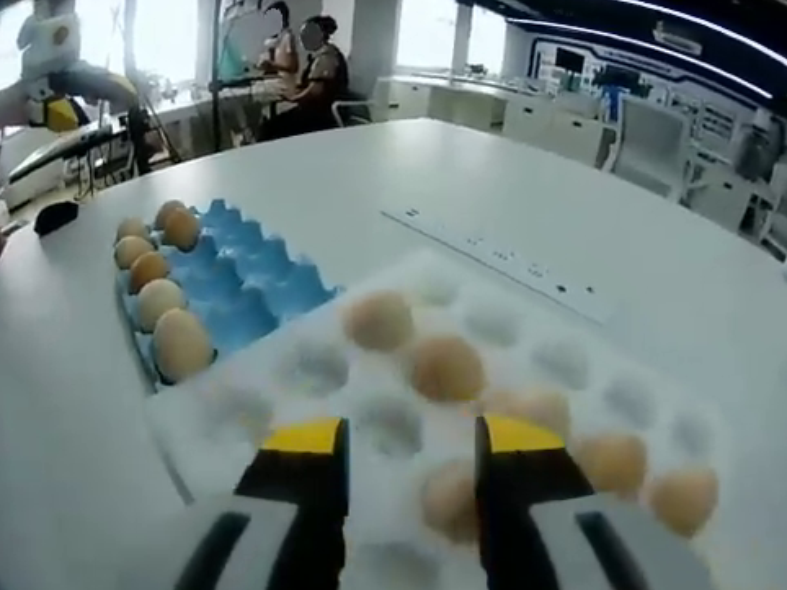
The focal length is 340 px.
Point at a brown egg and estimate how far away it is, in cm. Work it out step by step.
Pixel: (377, 321)
Edges: (349, 337), (409, 307)
Apparent size = sqrt((409 - 349)^2 + (337 - 307)^2) = 67 px
Physical size: about 3.9 cm
Distance = focal length * physical size / apparent size = 340 * 3.9 / 67 = 19.8 cm
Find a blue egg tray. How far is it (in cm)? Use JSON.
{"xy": [242, 283], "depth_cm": 23.2}
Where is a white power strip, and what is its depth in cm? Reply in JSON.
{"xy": [536, 278], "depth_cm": 32.1}
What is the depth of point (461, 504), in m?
0.109
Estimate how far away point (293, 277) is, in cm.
24.9
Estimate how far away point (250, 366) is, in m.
0.166
